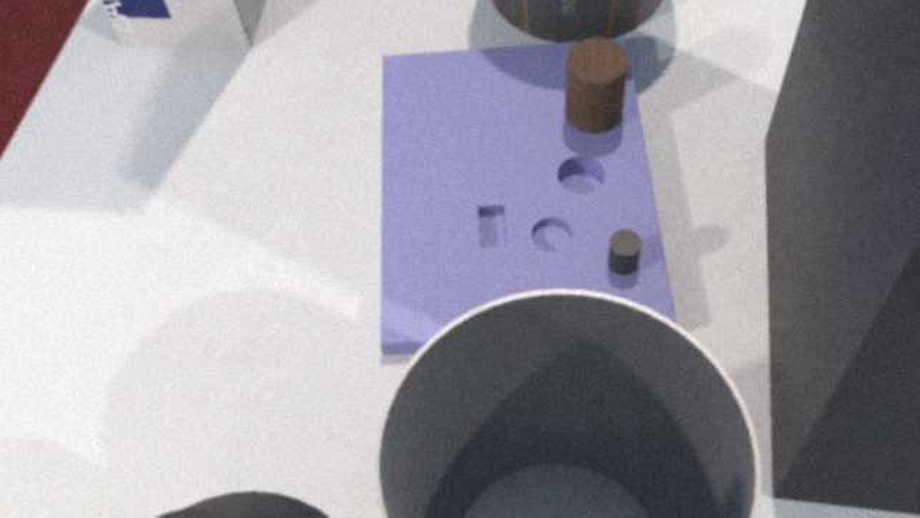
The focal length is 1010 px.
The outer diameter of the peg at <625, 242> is 12mm.
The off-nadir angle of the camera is 33°.
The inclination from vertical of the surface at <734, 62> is 90°.
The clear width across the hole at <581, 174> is 20mm.
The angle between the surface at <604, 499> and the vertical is 90°.
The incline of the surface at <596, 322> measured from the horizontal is 89°.
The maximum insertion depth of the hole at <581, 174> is 8mm.
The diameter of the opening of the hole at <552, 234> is 16mm.
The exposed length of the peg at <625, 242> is 14mm.
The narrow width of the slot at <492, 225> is 11mm.
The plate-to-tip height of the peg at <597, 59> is 31mm.
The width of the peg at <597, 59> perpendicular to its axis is 25mm.
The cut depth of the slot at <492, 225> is 5mm.
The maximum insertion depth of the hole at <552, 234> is 4mm.
